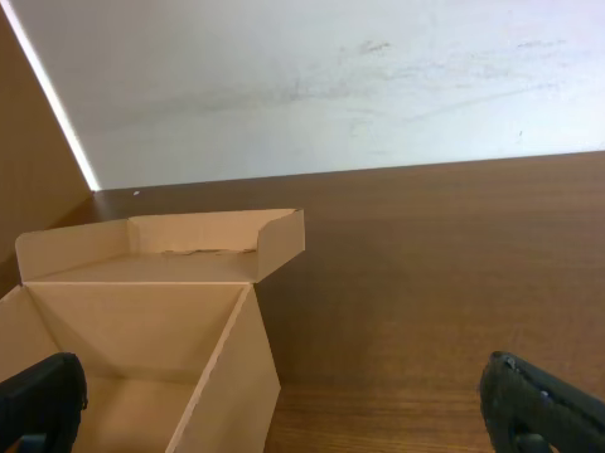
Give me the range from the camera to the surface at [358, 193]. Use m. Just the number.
0.553

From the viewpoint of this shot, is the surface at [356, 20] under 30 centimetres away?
no

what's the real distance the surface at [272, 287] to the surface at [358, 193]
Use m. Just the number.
0.206

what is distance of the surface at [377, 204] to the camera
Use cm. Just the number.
51.7

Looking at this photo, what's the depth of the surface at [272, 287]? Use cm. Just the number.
41.1

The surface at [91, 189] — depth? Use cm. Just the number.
73.3

